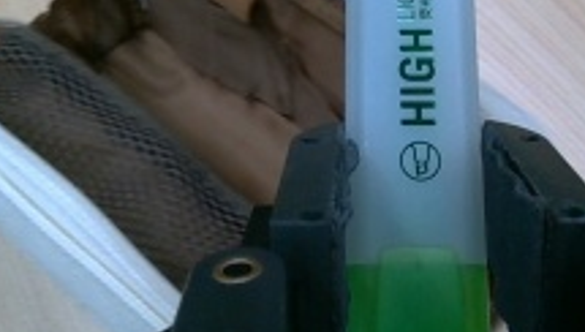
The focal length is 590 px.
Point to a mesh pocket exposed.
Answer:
(129, 115)

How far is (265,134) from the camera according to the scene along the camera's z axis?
0.874ft

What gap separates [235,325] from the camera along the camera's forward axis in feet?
0.206

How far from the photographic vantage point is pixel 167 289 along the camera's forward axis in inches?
6.47

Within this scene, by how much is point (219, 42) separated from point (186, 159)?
0.055 meters

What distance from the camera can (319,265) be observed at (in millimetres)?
76

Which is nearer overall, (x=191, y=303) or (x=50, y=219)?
(x=191, y=303)

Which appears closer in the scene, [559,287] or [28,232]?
[559,287]

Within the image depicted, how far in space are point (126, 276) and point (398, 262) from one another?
3.83 inches

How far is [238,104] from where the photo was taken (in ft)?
0.888

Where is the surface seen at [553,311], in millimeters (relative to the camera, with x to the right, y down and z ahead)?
(33, 19, 73)

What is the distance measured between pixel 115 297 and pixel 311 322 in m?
0.103

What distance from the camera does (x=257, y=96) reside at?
264mm

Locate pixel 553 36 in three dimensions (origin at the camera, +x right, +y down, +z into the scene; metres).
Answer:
(0.129, -0.064, 0.276)

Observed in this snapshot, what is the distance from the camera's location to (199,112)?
275 millimetres

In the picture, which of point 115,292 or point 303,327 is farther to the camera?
point 115,292

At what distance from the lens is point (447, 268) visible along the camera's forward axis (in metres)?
0.089
